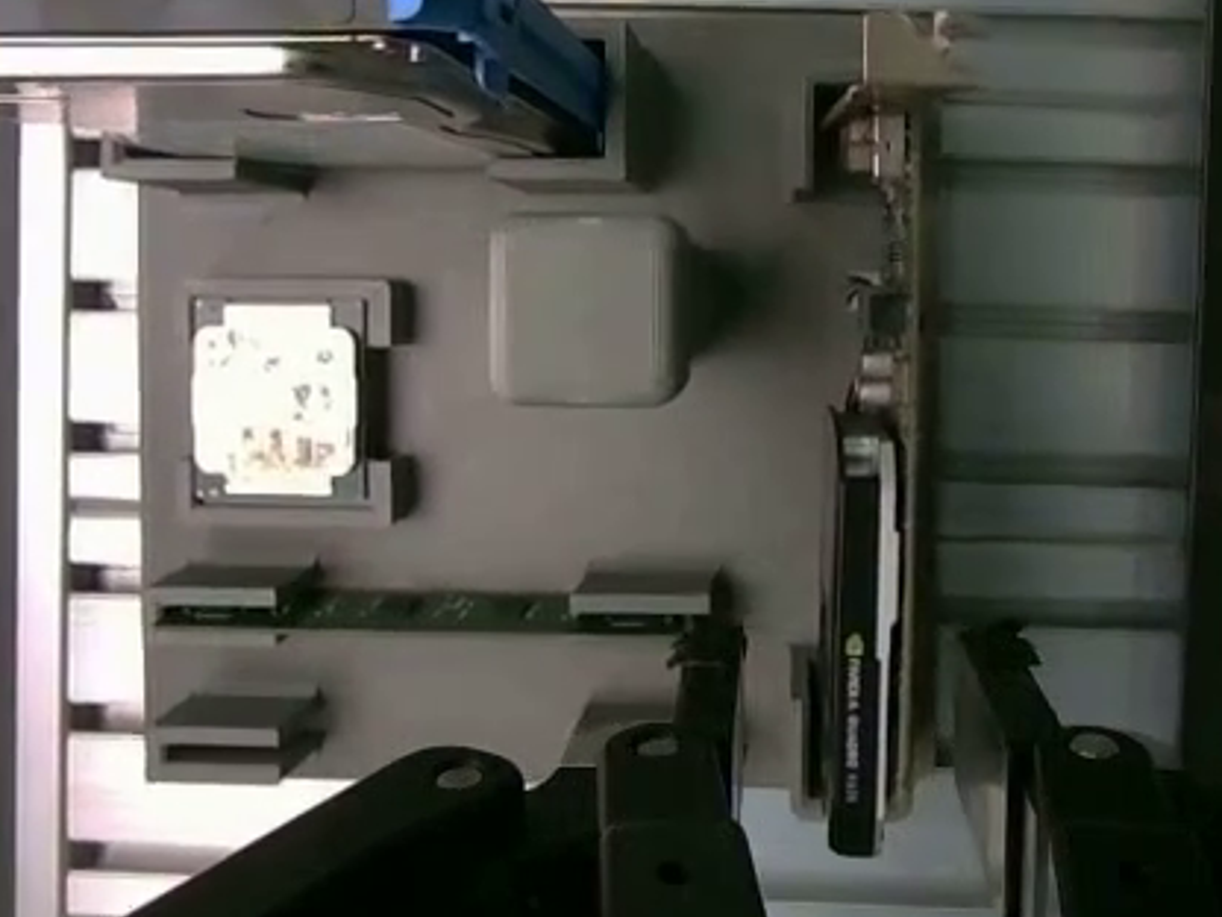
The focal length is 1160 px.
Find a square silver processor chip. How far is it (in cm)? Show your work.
Pixel: (271, 368)
Endpoints: (276, 304), (276, 498)
Size in pixels = 498 - 304 = 194 px
Physical size: about 5.1 cm
Distance = focal length * physical size / size in pixels = 1160 * 5.1 / 194 = 30.5 cm
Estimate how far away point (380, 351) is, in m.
0.31
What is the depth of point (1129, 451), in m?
0.31
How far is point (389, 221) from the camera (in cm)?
31.1
